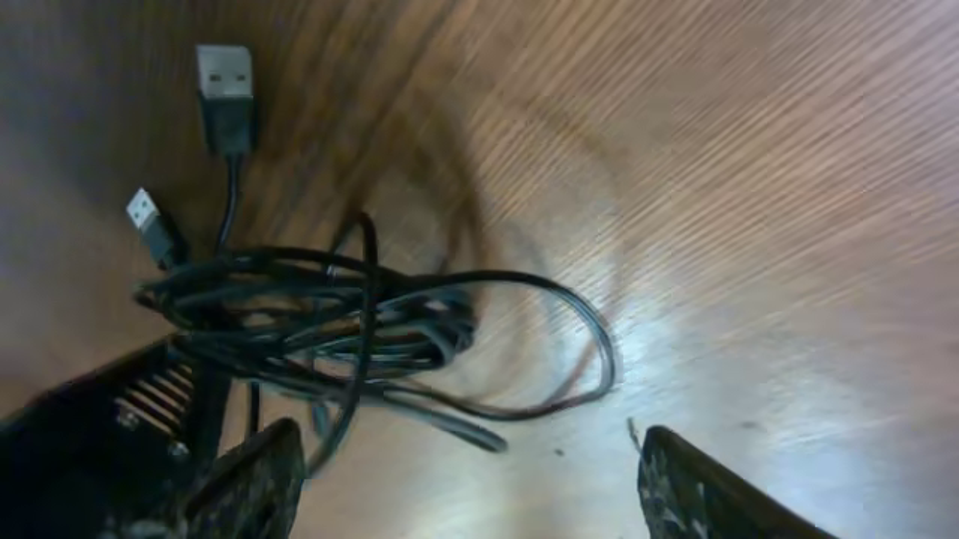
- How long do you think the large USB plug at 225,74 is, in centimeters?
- 3.3cm
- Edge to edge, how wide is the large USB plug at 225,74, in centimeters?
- 1.5cm
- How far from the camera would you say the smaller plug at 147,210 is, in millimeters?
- 189mm
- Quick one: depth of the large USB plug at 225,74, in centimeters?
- 13.5cm
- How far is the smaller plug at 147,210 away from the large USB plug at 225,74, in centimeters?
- 8.6cm
